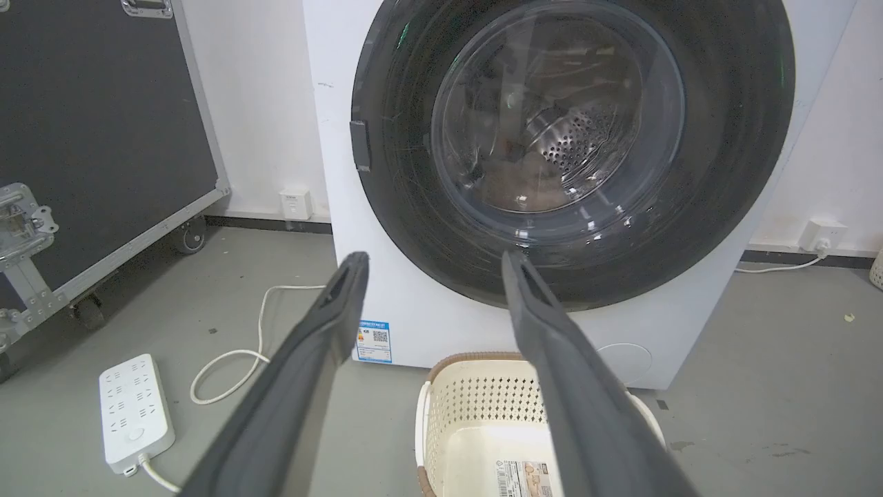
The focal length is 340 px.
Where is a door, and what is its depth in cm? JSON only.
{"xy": [731, 159], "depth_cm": 37.1}
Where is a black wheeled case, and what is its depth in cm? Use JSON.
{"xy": [103, 124], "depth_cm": 71.0}
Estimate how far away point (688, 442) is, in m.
0.57
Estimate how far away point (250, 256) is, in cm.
108.5
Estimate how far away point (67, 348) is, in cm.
73.6
